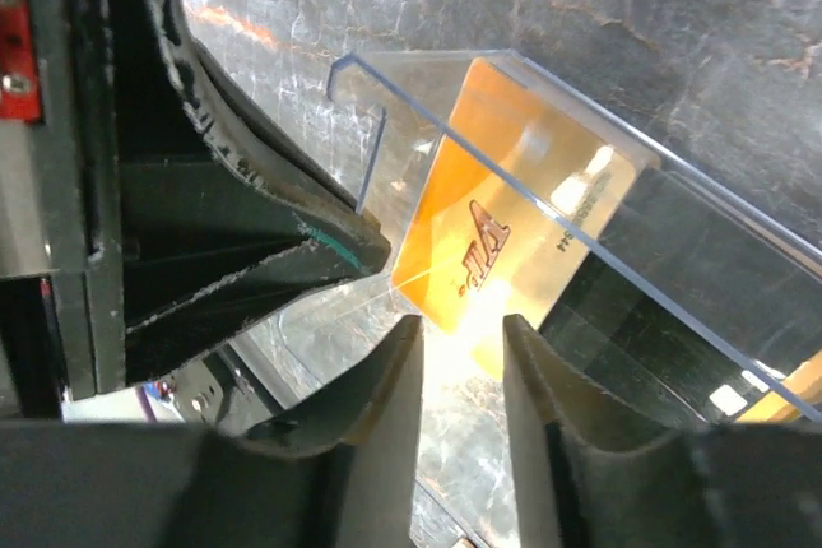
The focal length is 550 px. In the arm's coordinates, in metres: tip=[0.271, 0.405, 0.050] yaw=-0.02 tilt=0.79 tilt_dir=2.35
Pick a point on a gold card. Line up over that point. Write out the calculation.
Gold card: at (487, 263)
Where the gripper would land: (511, 295)
Offset right in the picture ≈ -0.008 m
Offset up in the picture ≈ 0.009 m
Picture right, in the arm's axes = (cos(yaw), sin(yaw)) = (cos(-0.02), sin(-0.02)) = (1.000, -0.020)
Picture up, in the arm's axes = (-sin(yaw), cos(yaw)) = (0.020, 1.000)
Move = offset right · picture right + offset up · picture up = -0.008 · (1.000, -0.020) + 0.009 · (0.020, 1.000) = (-0.008, 0.009) m
Target = tip + move = (0.271, 0.405) + (-0.008, 0.009) = (0.263, 0.414) m
Distance to move = √((-0.008)² + 0.009²) = 0.012 m
Lined up already (within 0.02 m)? 0.012 < 0.02, so yes
